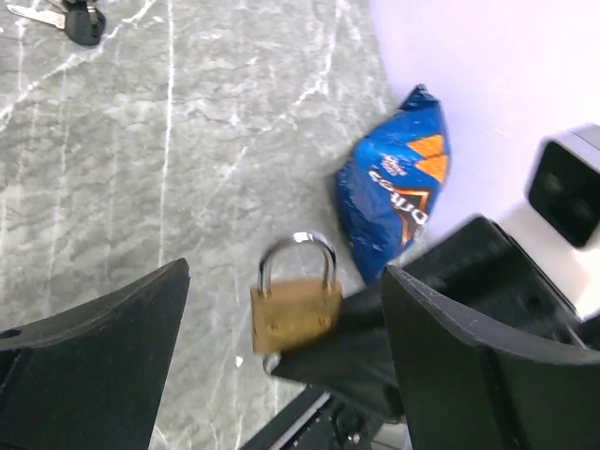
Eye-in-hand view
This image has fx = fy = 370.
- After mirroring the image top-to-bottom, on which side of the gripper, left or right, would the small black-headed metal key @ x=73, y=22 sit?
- left
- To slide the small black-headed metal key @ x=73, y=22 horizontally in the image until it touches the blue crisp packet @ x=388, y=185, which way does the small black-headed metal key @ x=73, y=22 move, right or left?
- right
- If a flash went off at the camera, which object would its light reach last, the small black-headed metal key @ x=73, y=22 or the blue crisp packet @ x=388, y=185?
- the blue crisp packet
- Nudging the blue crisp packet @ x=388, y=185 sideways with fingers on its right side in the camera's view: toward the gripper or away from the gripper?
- toward the gripper
